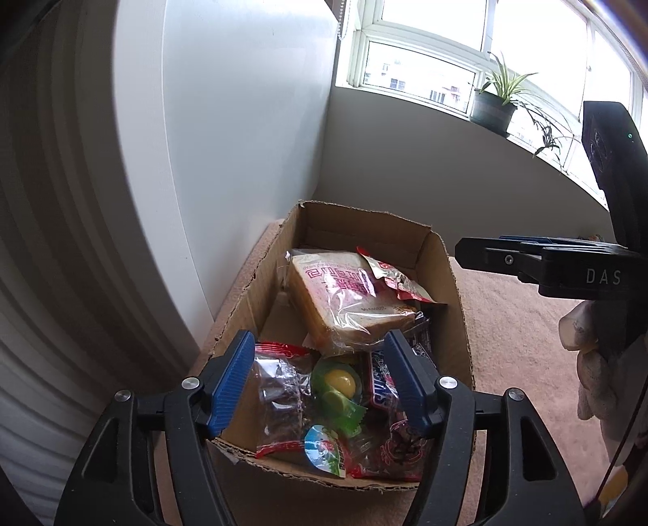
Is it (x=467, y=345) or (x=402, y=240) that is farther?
(x=402, y=240)

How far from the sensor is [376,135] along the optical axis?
0.630 m

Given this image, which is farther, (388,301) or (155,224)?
(388,301)

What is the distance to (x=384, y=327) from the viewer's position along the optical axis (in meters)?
0.177

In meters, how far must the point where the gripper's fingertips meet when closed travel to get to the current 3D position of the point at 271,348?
0.063

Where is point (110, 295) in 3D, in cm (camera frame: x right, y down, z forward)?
(-21.1, 2.6, 18.5)

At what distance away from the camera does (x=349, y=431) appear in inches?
5.67

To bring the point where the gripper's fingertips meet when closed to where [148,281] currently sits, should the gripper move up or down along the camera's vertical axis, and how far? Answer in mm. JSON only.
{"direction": "up", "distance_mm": 27}

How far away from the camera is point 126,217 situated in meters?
0.102

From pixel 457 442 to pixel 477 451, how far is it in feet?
0.609

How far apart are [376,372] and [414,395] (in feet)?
0.363

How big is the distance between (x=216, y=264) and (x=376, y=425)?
19.5 cm

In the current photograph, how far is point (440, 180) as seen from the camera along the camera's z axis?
0.672 m

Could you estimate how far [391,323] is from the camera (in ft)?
0.587

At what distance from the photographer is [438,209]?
2.417 feet

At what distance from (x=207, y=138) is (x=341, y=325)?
170 millimetres

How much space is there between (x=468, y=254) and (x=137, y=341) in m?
0.351

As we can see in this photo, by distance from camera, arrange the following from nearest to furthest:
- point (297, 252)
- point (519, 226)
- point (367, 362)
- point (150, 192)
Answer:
point (150, 192) → point (367, 362) → point (297, 252) → point (519, 226)

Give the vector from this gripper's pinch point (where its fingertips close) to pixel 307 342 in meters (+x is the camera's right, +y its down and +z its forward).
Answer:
(-0.010, 0.027, 0.072)

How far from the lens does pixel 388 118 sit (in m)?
0.587

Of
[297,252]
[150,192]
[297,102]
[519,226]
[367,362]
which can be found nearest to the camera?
[150,192]

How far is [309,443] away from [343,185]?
0.734 metres

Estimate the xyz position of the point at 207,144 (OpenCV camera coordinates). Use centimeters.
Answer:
(-8.4, -9.4, 15.7)

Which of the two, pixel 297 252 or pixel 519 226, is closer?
pixel 297 252

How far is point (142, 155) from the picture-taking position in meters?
0.093

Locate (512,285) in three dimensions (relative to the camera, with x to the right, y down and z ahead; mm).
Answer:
(307, 26, 310)

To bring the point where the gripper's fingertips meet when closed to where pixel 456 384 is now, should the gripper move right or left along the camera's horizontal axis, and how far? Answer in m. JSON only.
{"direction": "right", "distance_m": 0.046}
